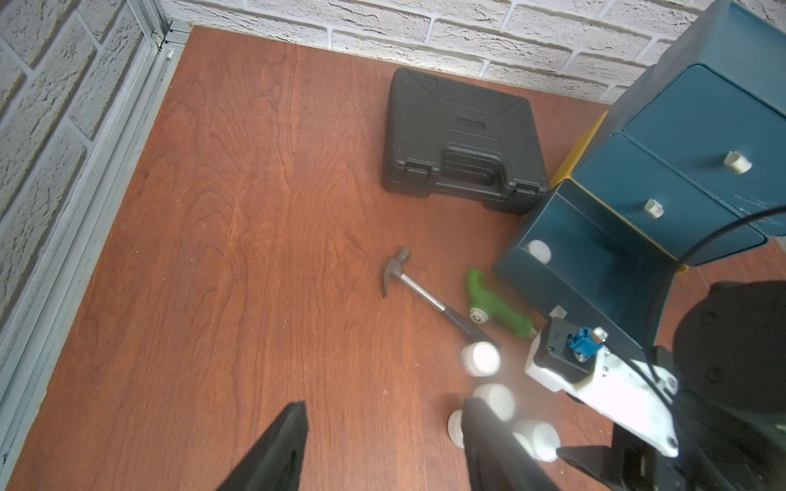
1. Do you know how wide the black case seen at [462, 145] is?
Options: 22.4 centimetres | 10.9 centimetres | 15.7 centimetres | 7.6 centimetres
22.4 centimetres
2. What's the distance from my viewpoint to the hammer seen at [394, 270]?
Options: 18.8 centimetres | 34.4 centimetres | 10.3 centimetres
34.4 centimetres
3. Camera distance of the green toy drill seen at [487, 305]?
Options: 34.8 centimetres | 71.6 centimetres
34.8 centimetres
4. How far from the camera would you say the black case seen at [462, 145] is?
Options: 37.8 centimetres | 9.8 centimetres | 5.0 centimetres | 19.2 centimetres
37.8 centimetres
